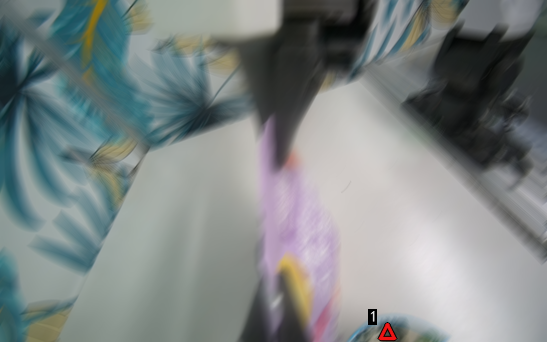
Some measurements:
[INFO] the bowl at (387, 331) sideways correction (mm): right by 111
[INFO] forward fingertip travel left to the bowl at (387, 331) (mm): 37
